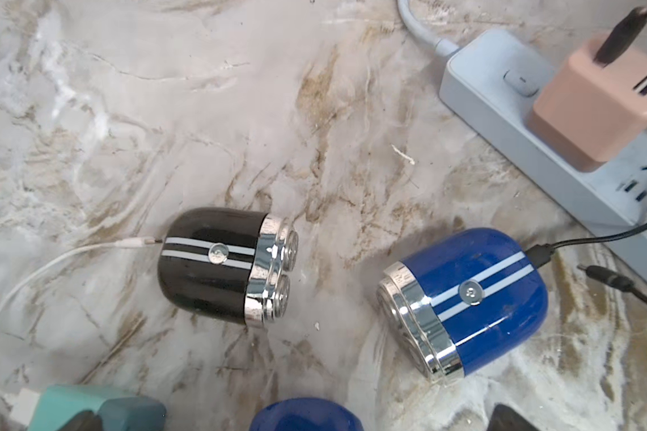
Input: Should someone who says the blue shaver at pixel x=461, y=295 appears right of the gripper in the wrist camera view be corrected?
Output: no
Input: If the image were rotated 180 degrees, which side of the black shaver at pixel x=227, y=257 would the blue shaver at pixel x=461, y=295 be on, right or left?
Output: left
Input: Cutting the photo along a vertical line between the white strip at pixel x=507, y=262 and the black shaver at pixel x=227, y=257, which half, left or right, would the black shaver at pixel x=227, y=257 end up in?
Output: left
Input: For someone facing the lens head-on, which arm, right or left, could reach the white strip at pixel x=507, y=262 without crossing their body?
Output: left
